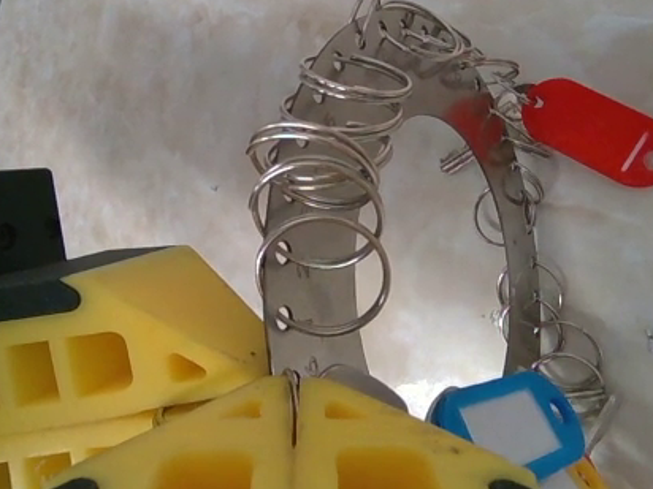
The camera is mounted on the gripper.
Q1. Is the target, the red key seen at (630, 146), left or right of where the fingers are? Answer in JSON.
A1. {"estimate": "right"}

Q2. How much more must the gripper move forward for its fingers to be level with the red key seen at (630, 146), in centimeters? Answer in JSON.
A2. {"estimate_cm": 10.8}

